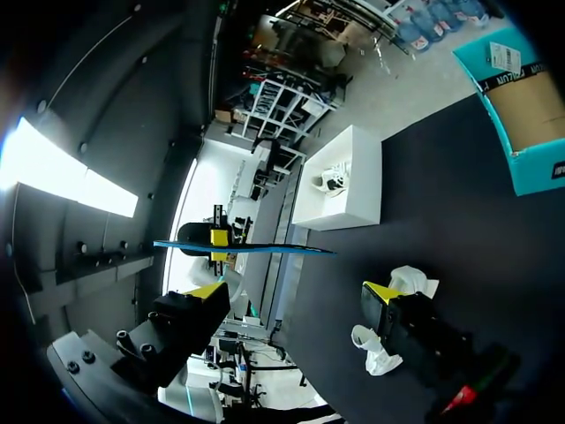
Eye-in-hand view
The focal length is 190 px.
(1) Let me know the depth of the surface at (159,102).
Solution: The surface at (159,102) sits about 2328 millimeters away.
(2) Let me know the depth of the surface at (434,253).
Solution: The surface at (434,253) sits about 328 millimeters away.
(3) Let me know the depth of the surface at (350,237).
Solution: The surface at (350,237) sits about 641 millimeters away.
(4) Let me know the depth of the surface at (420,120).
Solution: The surface at (420,120) sits about 420 millimeters away.
